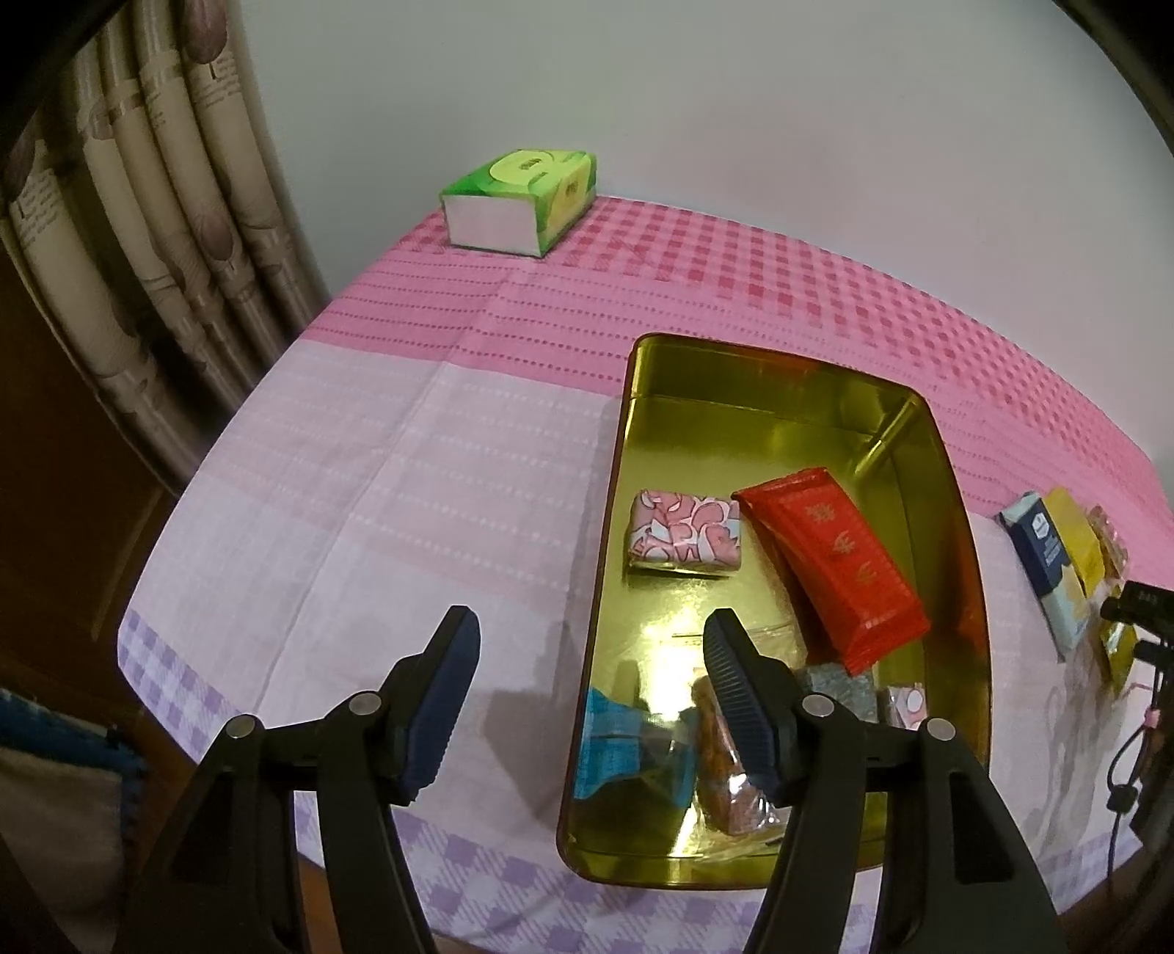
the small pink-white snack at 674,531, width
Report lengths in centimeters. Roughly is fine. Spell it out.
three centimetres

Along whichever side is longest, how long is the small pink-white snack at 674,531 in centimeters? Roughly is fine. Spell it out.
five centimetres

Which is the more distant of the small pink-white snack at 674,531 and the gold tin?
the gold tin

